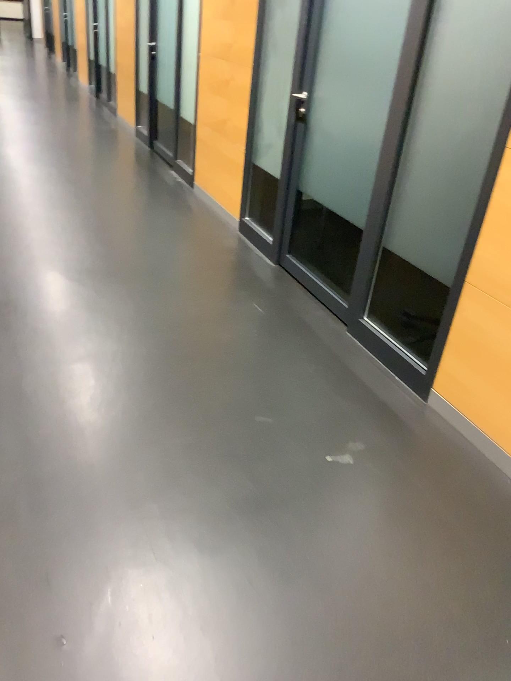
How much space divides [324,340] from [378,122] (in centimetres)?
109

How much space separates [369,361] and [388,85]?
4.13 feet

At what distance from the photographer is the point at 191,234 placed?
4.01 meters

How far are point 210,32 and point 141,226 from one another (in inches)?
58.8

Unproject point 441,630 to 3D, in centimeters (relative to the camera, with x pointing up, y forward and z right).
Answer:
(-80, 153, 51)

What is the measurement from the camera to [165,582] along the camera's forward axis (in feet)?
5.13

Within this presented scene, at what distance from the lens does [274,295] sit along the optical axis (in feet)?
10.8

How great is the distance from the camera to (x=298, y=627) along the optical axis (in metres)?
1.49

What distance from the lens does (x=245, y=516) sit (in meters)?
1.81

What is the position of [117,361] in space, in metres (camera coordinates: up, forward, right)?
(-0.13, 2.49, -0.60)

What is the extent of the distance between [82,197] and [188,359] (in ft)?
7.92

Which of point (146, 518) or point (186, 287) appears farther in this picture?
point (186, 287)

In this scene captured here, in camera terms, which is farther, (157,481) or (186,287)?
(186,287)

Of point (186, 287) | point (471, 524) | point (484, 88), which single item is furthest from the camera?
point (186, 287)

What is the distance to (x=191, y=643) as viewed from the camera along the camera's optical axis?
56.0 inches

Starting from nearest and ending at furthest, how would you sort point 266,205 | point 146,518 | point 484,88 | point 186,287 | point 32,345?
point 146,518 < point 484,88 < point 32,345 < point 186,287 < point 266,205

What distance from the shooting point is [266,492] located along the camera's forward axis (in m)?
1.91

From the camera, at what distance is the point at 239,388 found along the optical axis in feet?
7.97

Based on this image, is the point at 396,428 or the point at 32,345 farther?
the point at 32,345

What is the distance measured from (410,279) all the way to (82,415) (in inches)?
92.3

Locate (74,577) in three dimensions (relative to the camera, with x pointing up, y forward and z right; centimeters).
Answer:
(-67, 155, -49)

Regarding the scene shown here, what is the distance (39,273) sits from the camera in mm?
3184

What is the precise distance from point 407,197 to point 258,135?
1.78 meters
